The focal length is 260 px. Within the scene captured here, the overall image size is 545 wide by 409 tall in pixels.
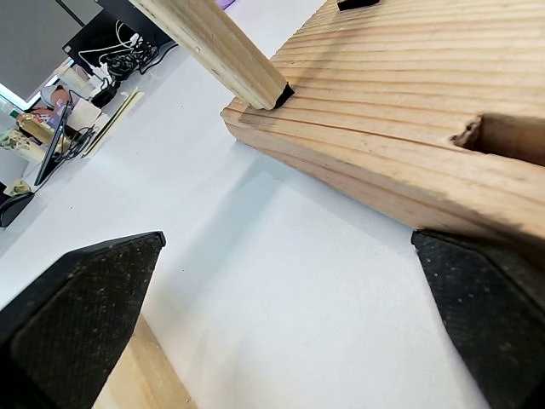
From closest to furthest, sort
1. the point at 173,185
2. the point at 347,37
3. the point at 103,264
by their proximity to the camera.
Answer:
the point at 103,264, the point at 347,37, the point at 173,185

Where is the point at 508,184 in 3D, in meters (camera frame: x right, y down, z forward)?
(0.057, -0.009, 0.064)

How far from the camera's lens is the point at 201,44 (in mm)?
129

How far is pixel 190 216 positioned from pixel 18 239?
16.65 inches

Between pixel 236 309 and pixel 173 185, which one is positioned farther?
pixel 173 185

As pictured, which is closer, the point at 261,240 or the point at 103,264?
the point at 103,264

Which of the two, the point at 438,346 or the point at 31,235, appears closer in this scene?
the point at 438,346

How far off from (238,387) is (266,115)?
0.456ft

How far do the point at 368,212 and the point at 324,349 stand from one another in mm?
58

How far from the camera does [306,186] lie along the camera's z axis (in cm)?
14.2

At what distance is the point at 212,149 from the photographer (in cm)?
22.8

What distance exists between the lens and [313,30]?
0.622 feet

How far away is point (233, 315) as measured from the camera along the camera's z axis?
0.119 metres

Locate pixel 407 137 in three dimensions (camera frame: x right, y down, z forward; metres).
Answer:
(0.042, -0.027, 0.086)

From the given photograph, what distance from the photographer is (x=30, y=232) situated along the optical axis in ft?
1.304

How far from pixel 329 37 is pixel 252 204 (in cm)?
12.0

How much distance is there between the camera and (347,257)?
0.344 feet

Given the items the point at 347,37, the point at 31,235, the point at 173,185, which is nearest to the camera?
the point at 347,37

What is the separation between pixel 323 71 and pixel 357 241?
101 mm

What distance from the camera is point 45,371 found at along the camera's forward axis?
5.0 centimetres

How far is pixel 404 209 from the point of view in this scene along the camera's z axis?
0.295 feet

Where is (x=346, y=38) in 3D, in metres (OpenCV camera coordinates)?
(0.039, -0.107, 0.153)
